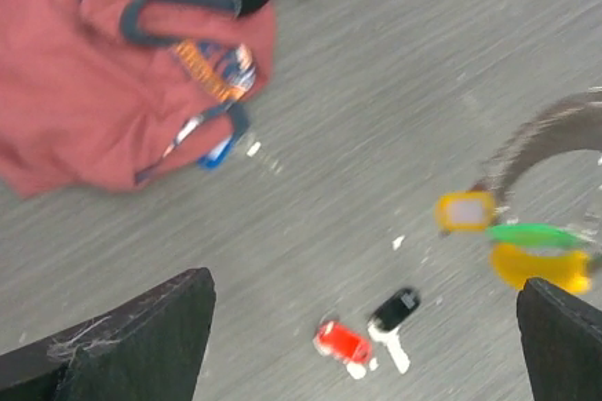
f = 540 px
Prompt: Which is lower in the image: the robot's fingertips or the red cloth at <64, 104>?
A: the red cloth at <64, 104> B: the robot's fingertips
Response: B

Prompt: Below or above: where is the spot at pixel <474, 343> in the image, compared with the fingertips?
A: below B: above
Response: A

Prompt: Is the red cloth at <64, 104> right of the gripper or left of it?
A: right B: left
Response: B

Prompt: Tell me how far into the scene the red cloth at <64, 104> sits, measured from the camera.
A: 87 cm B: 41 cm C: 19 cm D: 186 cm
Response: B

